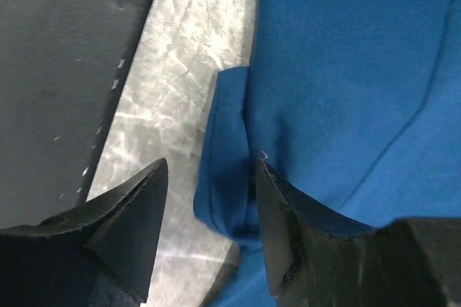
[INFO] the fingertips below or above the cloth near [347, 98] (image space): below
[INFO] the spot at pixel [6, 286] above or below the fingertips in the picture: below
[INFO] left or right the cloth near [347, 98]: right
